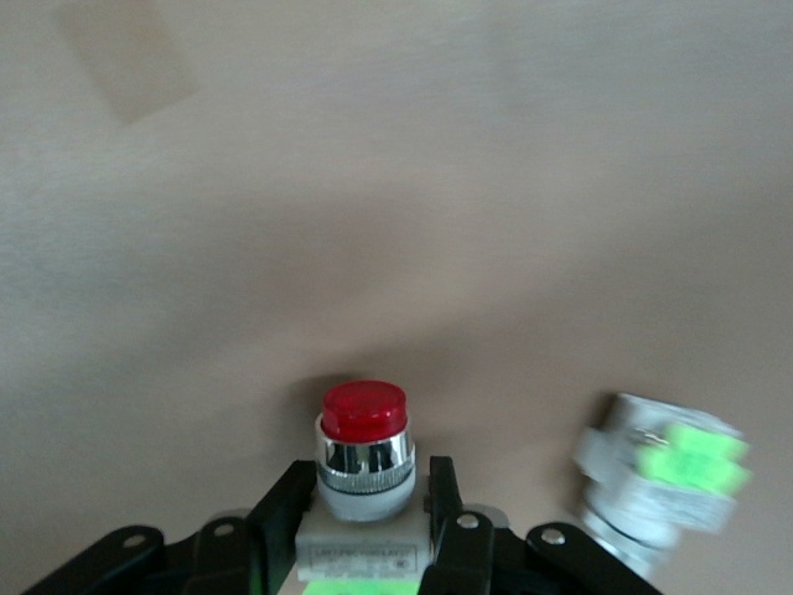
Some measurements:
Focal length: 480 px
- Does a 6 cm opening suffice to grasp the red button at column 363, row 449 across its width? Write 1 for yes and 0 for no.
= 1
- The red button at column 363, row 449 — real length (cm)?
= 3.7
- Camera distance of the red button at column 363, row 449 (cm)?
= 12.3
